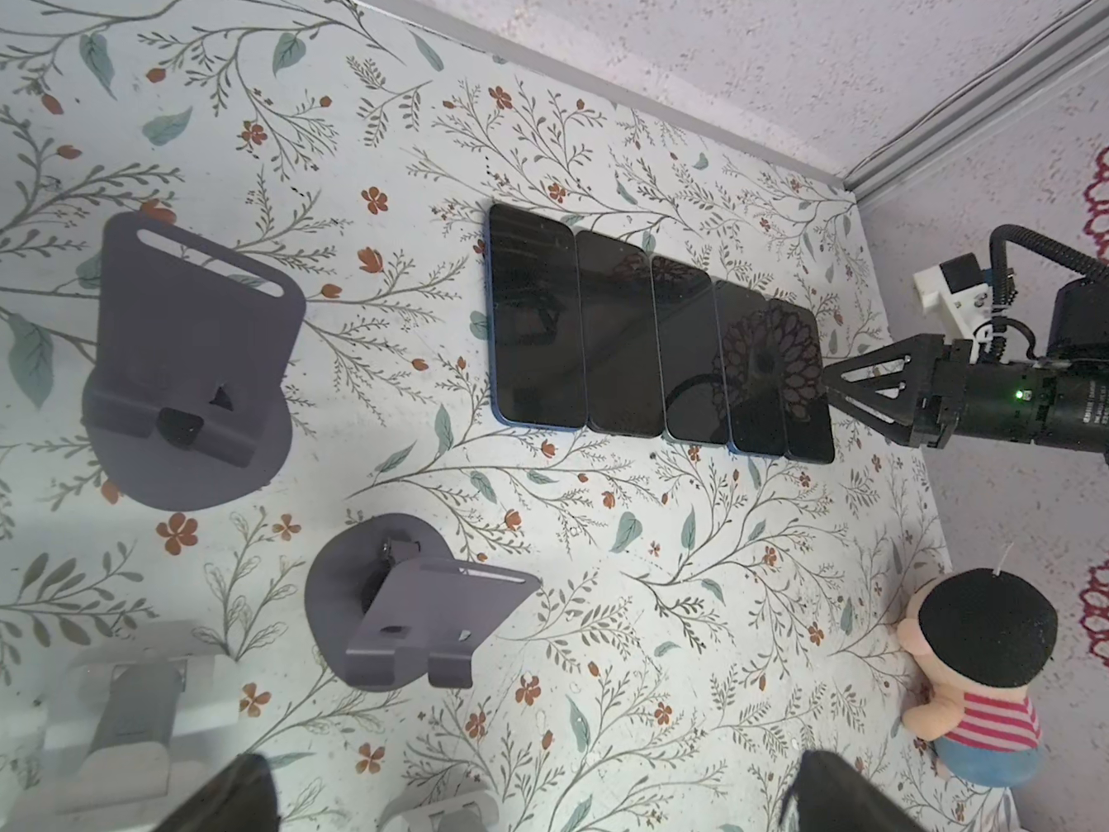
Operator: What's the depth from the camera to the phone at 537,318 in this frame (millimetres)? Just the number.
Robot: 378
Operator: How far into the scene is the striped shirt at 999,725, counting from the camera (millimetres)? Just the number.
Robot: 467
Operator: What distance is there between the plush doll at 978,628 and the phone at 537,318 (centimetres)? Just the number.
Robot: 44.9
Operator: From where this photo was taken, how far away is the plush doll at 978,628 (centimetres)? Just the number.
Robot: 47.4
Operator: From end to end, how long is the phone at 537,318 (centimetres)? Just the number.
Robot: 14.5
